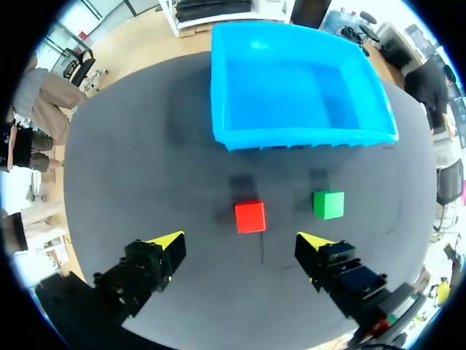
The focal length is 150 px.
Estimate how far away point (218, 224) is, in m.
0.179
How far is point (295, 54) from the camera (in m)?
0.167
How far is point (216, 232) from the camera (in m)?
0.179
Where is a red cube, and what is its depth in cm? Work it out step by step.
Position in the image: (250, 216)
Endpoints: (235, 218), (265, 215)
Size in pixels = √((265 − 235)² + (218 − 215)²) = 30 px
Real size ≈ 3.1 cm
Distance = focal length × real size ÷ size in pixels = 150 × 3.1 ÷ 30 = 15.5 cm
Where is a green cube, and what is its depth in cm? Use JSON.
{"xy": [328, 203], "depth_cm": 15.0}
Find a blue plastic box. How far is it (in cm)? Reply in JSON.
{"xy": [298, 136], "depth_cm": 11.3}
